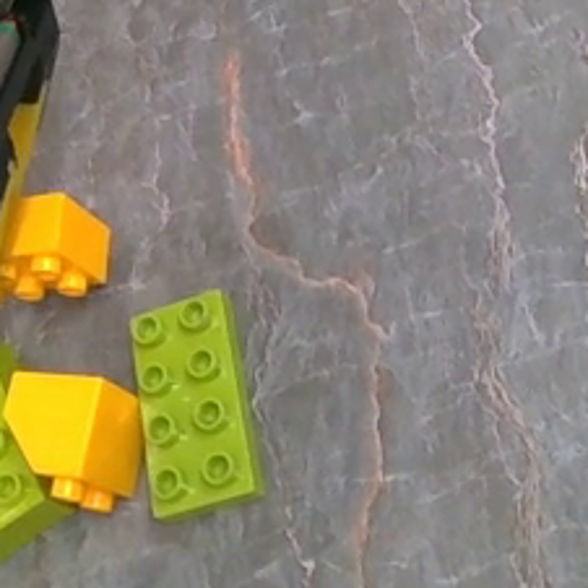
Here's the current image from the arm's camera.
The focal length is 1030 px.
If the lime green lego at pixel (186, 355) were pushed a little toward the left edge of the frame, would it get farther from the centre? yes
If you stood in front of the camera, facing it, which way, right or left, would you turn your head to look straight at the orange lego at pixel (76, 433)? right
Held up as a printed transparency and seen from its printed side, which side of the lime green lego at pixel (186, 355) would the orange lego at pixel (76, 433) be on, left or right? left
